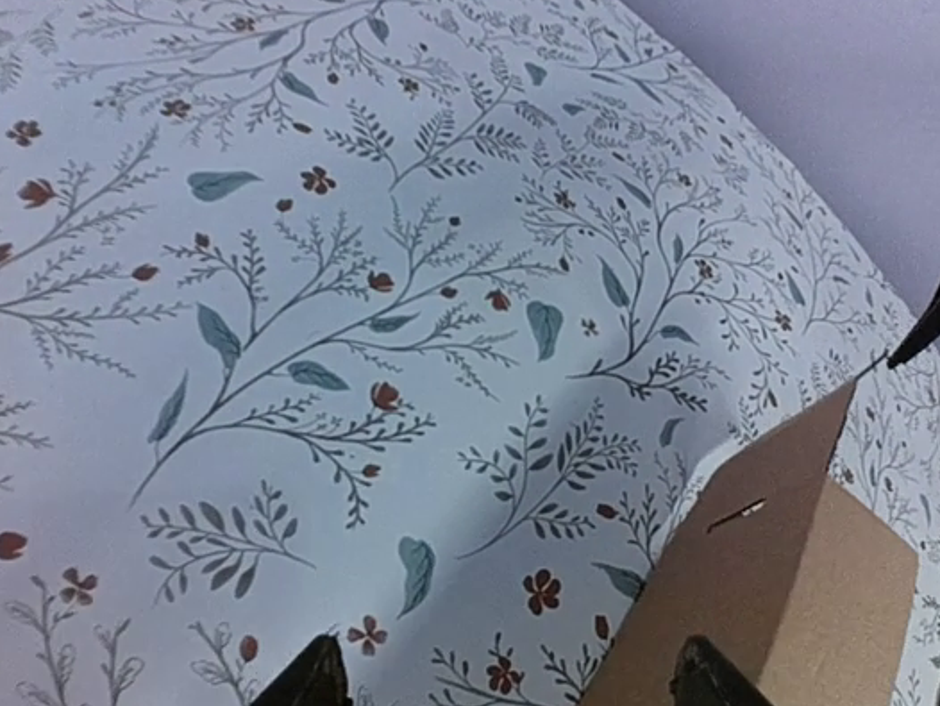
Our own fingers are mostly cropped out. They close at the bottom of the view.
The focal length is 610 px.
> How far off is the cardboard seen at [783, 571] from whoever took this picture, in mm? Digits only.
159
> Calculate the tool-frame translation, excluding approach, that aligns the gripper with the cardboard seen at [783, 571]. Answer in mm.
right 80, down 37
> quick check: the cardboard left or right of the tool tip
right
